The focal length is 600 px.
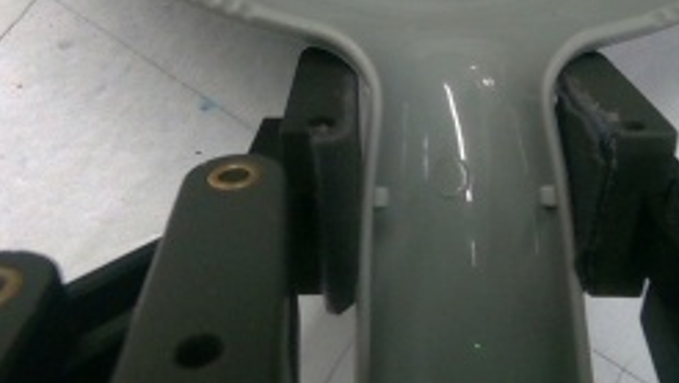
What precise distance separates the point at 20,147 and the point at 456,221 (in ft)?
0.285

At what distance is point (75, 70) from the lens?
0.123 meters

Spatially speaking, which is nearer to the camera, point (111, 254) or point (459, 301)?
point (459, 301)

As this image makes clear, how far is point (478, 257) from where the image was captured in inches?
3.25

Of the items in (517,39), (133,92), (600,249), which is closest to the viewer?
(600,249)

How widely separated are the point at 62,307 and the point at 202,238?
0.015 meters

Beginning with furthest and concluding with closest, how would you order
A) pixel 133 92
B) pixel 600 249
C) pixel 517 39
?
pixel 133 92 → pixel 517 39 → pixel 600 249

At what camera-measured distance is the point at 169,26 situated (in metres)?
0.124

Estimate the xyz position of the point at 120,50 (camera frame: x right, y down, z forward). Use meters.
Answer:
(-0.044, -0.029, 0.124)

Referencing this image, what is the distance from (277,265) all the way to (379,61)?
0.045 metres

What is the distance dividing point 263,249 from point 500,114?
0.146 ft

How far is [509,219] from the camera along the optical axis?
0.275ft

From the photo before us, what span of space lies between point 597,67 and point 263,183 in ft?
0.175

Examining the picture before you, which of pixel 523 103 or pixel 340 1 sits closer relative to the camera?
pixel 523 103

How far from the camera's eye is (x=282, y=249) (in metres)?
0.065

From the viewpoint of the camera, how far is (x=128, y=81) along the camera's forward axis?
0.123 meters

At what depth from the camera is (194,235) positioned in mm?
67

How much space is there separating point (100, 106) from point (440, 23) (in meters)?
0.068

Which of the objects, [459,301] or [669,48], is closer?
[459,301]

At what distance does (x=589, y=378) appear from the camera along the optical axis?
0.250 feet

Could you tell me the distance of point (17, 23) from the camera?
0.125m

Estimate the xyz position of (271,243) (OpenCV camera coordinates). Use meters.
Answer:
(-0.007, 0.005, 0.065)

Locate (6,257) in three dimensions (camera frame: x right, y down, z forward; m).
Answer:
(-0.034, 0.007, 0.066)
